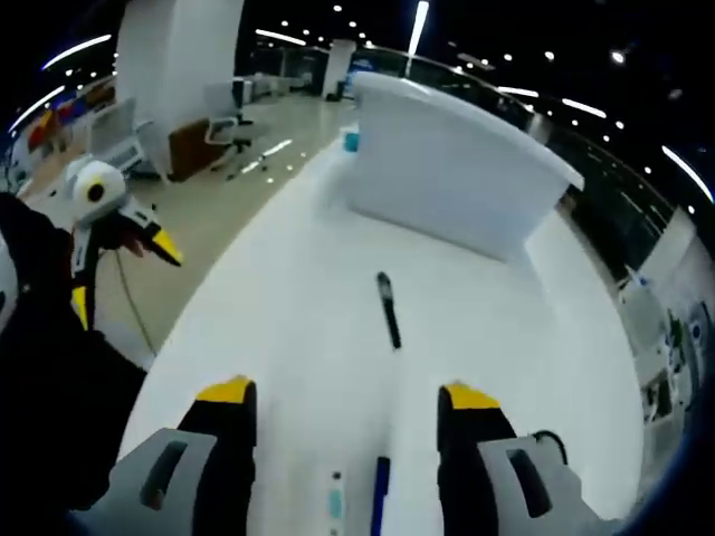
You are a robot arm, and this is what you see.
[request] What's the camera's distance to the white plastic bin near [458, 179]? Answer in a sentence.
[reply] It's 31.3 cm away.
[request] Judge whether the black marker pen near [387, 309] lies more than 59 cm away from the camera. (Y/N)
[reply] N
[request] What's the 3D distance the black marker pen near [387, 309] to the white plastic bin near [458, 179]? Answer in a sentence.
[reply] The distance is about 22.6 cm.
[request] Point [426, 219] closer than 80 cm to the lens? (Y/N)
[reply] Y
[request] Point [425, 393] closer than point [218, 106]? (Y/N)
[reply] Y
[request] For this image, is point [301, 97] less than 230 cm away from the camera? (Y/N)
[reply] N
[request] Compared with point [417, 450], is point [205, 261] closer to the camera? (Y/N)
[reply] N
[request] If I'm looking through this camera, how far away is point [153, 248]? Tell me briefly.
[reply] Maybe 19.6 cm.
